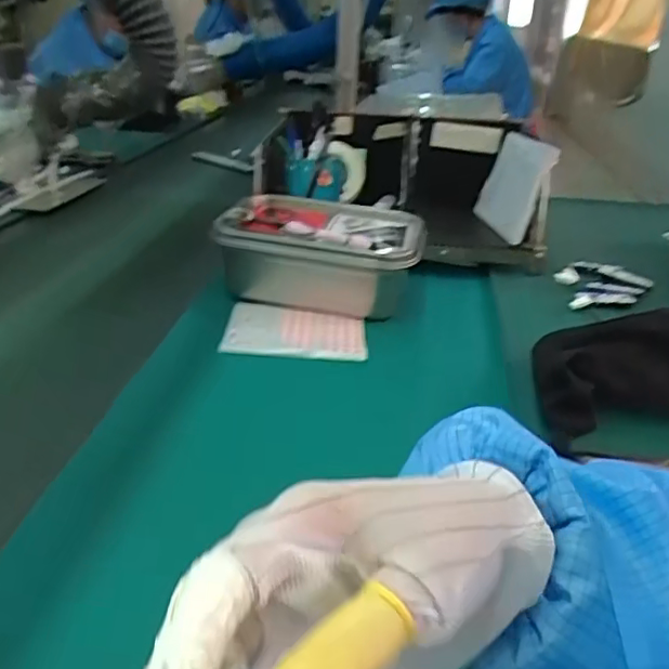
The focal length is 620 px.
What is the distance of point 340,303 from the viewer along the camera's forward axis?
2.402 feet

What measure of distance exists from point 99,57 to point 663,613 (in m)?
2.804

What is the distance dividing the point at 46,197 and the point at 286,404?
766mm

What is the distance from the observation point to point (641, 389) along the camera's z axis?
0.542 metres

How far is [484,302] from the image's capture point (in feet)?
2.590

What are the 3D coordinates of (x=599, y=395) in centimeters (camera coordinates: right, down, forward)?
(23.0, 5.3, 54.1)

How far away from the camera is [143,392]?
61.6 cm

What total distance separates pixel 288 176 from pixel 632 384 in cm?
55.3

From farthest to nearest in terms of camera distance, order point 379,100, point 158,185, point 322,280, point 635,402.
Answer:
point 379,100 > point 158,185 > point 322,280 > point 635,402

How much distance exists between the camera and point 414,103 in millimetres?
1607

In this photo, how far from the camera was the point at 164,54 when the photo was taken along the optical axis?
3.762ft

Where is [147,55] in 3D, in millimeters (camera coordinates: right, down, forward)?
(-340, -507, 1134)

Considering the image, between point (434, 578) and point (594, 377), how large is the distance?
0.413 metres

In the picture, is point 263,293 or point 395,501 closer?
point 395,501

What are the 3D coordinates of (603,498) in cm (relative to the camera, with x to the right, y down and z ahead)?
(13.0, 7.9, 30.1)

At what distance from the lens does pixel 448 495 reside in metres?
0.207

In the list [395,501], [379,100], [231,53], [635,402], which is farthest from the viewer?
[231,53]

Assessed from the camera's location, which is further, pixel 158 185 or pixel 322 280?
pixel 158 185

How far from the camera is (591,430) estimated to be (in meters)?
0.539

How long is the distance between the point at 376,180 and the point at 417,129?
0.437ft

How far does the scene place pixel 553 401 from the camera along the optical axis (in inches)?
21.18

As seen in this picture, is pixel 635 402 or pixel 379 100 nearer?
pixel 635 402

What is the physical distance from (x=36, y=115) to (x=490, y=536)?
1.134 m
